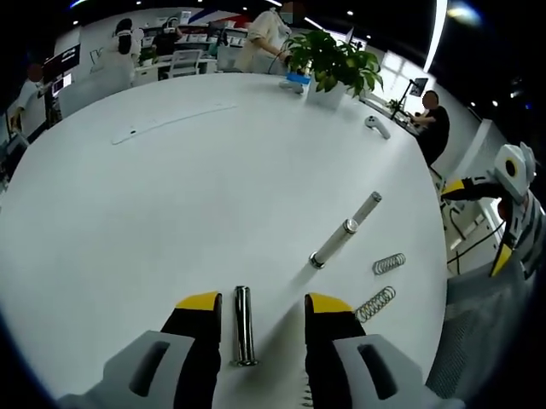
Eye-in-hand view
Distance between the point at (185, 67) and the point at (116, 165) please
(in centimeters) 290.2 cm
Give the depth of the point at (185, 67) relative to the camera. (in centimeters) 185.5 cm
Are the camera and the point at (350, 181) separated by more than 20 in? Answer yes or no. No
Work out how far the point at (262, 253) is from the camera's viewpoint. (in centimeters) 15.5 cm
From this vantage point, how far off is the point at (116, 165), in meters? 0.183 m
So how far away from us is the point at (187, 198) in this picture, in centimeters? 17.5 cm
